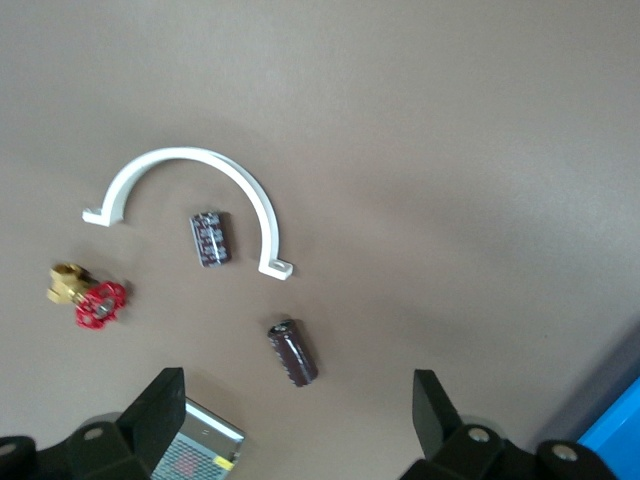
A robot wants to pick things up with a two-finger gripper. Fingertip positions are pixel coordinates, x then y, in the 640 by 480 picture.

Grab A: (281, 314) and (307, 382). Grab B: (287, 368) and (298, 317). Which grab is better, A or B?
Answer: A

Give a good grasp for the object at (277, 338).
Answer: [[272, 358], [317, 337]]

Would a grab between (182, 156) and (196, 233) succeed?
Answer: No

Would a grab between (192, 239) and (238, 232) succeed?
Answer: Yes

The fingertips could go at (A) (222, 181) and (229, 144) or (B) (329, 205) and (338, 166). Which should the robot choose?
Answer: A

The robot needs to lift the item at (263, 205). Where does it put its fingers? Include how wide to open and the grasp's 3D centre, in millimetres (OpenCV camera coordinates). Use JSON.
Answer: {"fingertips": [[205, 171], [211, 139]], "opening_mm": 30, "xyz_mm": [-103, -80, 349]}

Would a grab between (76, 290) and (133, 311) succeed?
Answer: Yes

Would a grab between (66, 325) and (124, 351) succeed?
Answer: No

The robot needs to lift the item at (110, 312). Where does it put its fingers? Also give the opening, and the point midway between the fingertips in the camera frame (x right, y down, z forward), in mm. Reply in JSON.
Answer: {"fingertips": [[74, 288], [134, 315]], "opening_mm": 66, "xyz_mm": [-220, 58, 387]}

